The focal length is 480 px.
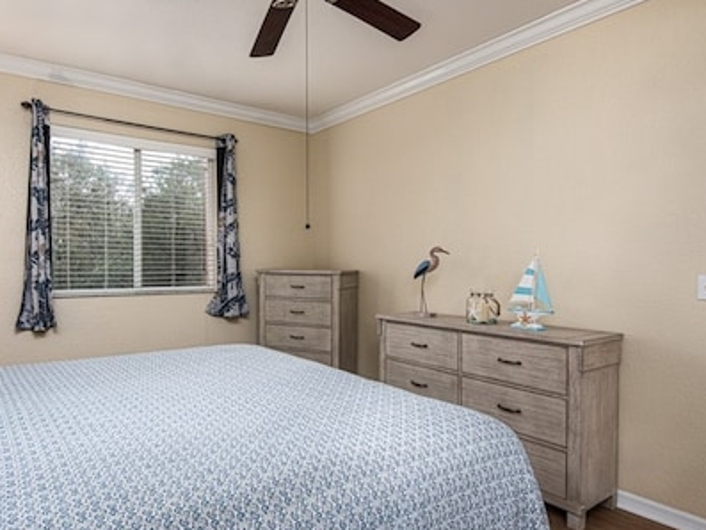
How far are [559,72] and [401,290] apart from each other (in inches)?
72.5

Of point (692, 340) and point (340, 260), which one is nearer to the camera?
point (692, 340)

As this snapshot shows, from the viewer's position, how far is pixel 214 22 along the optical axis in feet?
8.74

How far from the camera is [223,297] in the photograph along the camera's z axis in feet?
13.0

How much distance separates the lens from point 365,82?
377 cm

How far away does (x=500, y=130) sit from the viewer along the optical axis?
3.20 m

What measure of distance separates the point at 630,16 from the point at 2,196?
3.85 meters

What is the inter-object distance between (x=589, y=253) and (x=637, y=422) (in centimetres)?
87

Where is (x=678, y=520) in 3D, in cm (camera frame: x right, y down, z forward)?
(148, 118, 250)

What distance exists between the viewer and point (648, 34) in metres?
2.58

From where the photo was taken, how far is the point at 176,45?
2.91 metres

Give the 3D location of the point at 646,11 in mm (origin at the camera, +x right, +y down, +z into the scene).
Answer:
(1438, -1268, 2578)

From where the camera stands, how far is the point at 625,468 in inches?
105

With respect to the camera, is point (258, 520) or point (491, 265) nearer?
point (258, 520)

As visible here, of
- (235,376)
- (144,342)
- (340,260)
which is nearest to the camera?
(235,376)

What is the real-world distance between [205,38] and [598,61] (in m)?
2.24

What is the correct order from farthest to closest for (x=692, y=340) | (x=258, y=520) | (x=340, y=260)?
1. (x=340, y=260)
2. (x=692, y=340)
3. (x=258, y=520)

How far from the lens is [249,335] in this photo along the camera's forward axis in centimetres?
421

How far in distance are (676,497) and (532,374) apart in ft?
2.66

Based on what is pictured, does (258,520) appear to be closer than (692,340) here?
Yes

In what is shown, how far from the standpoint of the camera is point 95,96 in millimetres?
3326

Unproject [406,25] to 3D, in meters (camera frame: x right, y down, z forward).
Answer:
(0.23, -1.10, 2.22)

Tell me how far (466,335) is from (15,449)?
2.27m
